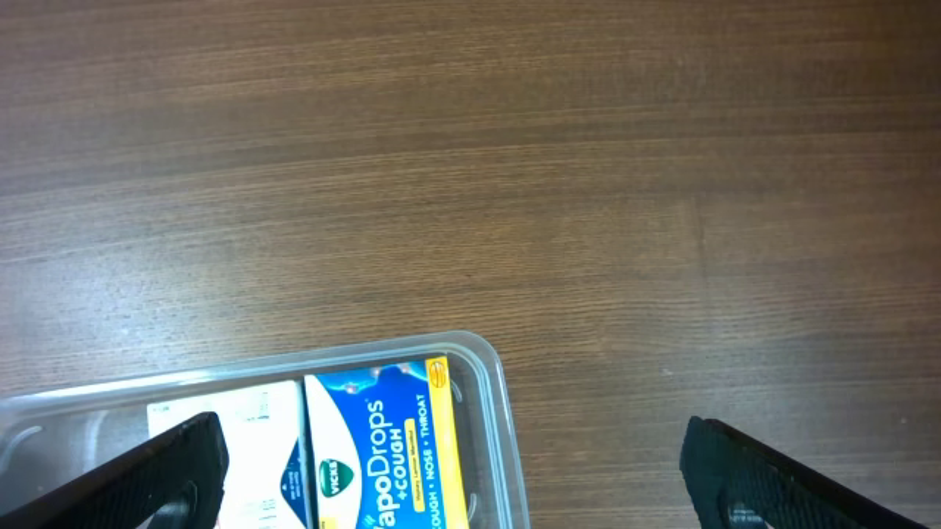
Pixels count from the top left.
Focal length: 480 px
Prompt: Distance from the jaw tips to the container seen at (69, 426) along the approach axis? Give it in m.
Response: 0.149

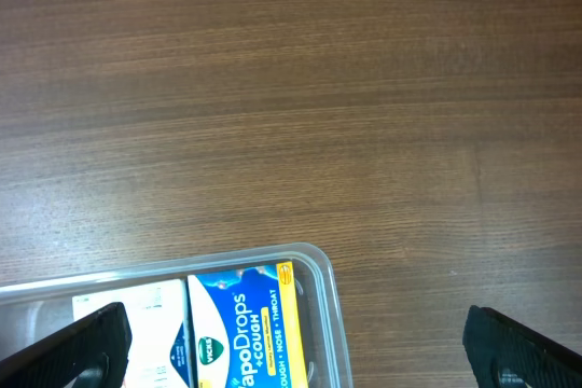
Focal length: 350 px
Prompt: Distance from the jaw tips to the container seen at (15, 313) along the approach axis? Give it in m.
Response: 0.150

